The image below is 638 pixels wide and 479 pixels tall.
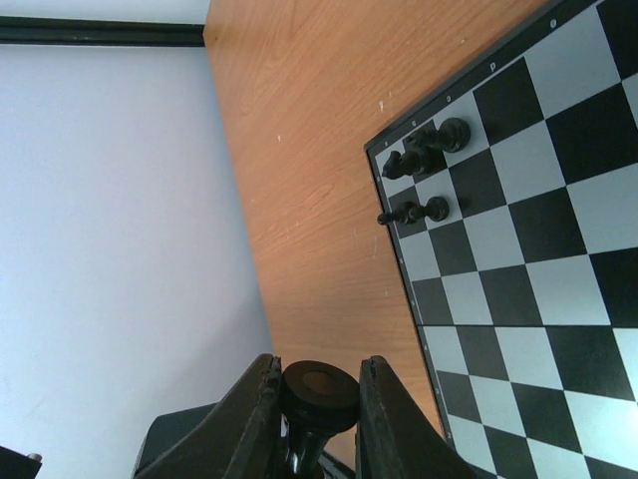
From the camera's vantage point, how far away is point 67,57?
0.657 metres

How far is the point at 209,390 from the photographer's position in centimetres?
66.6

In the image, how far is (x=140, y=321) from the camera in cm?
63.9

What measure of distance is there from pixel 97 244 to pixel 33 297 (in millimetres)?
116

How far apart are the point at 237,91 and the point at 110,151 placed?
0.256 meters

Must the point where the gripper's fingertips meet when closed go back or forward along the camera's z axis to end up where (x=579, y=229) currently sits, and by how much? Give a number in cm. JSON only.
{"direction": "forward", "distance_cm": 7.5}

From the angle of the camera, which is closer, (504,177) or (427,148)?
(504,177)

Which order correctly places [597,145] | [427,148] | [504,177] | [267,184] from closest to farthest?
[597,145] < [504,177] < [427,148] < [267,184]

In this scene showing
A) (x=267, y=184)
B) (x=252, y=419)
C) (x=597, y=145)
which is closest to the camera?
(x=252, y=419)

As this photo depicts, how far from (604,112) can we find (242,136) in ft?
1.700

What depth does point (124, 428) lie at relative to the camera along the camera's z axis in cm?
60.6

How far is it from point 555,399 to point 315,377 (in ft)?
0.549

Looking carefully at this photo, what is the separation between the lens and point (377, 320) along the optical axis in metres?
0.363

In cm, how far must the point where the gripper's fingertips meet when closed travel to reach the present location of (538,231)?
14.5

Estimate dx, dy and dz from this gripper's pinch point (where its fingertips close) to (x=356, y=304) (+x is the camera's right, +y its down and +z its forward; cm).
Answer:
(3.6, 3.5, 29.6)

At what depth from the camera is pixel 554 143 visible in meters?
0.173

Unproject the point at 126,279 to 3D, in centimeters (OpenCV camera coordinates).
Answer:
(-31.8, 7.0, 64.0)

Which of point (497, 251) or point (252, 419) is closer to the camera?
point (252, 419)

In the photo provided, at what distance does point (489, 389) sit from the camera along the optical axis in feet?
0.768

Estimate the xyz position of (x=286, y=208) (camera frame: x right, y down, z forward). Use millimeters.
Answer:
(-41, -38, 503)

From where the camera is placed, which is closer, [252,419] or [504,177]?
[252,419]

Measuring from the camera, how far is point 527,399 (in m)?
0.211

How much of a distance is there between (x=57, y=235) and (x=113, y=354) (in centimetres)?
20.9

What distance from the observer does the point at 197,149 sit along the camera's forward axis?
722mm

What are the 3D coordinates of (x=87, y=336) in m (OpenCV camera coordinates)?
(-0.363, 0.155, 0.605)

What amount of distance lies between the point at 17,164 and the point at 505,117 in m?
0.700

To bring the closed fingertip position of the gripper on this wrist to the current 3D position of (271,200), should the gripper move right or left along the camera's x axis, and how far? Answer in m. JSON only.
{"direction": "left", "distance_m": 0.067}
